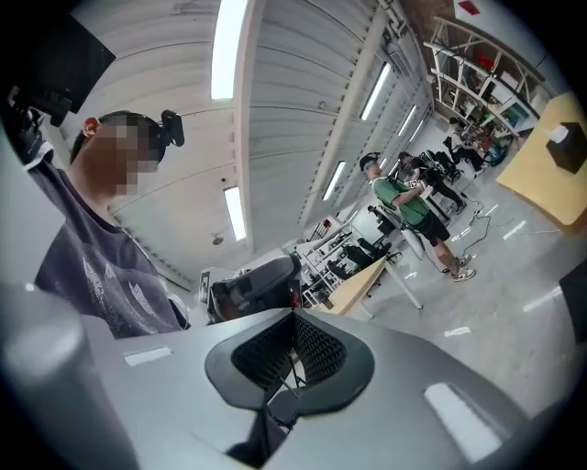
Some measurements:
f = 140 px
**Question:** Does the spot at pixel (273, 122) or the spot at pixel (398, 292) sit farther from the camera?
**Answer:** the spot at pixel (398, 292)

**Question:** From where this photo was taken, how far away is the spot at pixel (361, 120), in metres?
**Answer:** 2.52 metres

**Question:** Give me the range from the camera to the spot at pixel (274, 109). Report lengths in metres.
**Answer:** 1.43 metres

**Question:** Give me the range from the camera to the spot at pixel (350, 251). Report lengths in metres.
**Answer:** 4.06 metres

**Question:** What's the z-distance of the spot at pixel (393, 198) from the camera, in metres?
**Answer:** 1.08 metres

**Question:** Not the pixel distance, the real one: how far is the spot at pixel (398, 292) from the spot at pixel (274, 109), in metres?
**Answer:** 3.28 metres

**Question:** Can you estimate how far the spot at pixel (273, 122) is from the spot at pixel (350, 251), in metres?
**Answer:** 3.74 metres

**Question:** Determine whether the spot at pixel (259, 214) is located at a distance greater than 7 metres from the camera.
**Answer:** no

